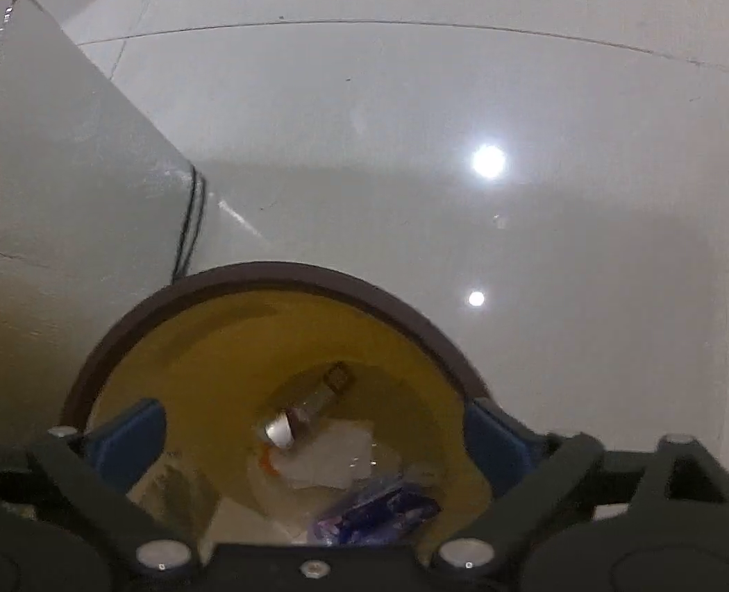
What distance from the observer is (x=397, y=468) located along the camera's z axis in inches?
18.32

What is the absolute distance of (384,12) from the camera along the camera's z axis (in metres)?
0.595

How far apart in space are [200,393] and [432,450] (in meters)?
0.216

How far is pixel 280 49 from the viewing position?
23.77 inches

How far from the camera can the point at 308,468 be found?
0.464m

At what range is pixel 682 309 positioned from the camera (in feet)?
1.562

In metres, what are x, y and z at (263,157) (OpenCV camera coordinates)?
(-0.115, -0.159, 0.573)

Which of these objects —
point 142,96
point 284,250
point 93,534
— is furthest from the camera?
point 142,96

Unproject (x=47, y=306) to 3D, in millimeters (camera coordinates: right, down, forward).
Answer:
(-231, 10, 330)

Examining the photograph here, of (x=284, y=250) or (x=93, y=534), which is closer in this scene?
(x=93, y=534)

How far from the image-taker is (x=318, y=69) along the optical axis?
589 mm

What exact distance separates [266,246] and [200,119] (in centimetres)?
20.0

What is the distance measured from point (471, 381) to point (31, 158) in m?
0.310

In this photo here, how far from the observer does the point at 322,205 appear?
0.552 m

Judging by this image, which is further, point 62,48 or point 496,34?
point 496,34

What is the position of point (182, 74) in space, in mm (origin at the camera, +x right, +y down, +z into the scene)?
(-241, -297, 619)

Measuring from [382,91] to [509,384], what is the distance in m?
0.353

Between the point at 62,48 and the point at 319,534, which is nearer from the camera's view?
the point at 62,48

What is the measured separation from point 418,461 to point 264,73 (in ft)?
1.591

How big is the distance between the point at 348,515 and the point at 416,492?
0.066 m

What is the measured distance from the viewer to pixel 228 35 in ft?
2.038

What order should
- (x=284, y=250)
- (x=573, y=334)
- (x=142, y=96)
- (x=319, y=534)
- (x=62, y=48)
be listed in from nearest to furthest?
1. (x=62, y=48)
2. (x=319, y=534)
3. (x=573, y=334)
4. (x=284, y=250)
5. (x=142, y=96)

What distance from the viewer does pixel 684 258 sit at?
19.12 inches
